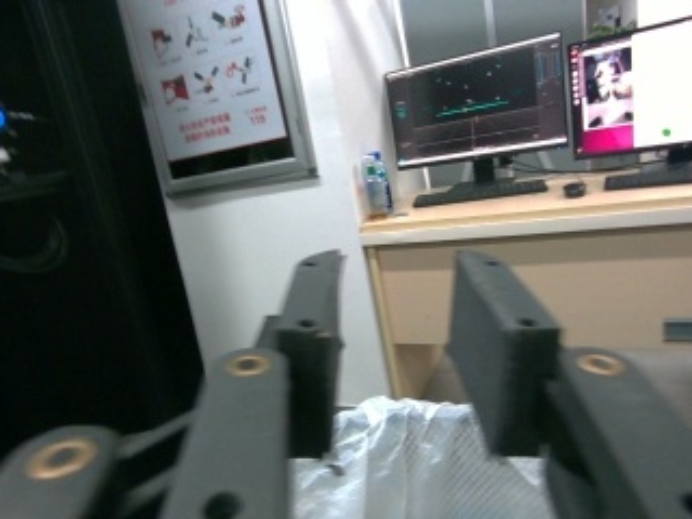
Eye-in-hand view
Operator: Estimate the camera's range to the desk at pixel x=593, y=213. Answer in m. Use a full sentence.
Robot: The desk at pixel x=593, y=213 is at a depth of 1.19 m.
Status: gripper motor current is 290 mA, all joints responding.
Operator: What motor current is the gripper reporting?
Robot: The gripper motor current is 290 mA.
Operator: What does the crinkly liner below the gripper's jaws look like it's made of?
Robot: Thin, translucent plastic
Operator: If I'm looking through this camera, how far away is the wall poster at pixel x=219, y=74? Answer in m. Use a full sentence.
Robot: The wall poster at pixel x=219, y=74 has a depth from the camera of 1.51 m.
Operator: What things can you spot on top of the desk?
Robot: Monitors, keyboards, a mouse and bottles
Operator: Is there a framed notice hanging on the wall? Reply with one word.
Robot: Yes
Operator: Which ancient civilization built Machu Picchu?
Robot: Machu Picchu was built by the Inca civilization.
